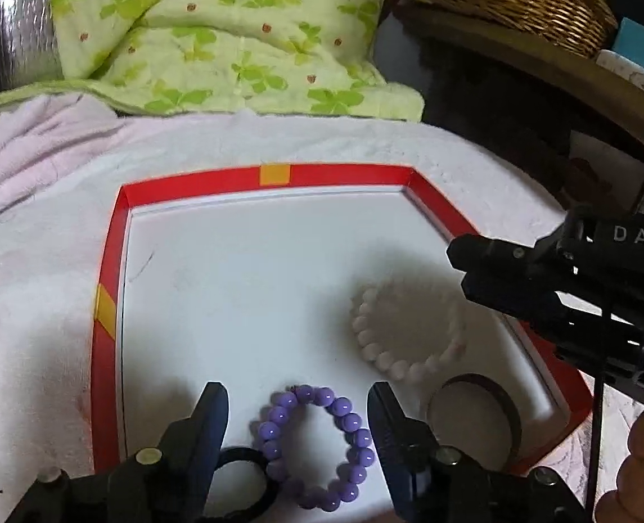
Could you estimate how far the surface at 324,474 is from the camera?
~13.1 cm
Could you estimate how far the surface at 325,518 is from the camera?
~11.6 cm
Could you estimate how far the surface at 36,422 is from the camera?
~12.0 cm
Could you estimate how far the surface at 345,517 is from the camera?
~11.8 cm
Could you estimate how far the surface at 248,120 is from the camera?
~45.2 cm
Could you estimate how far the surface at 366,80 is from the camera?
~68.5 cm
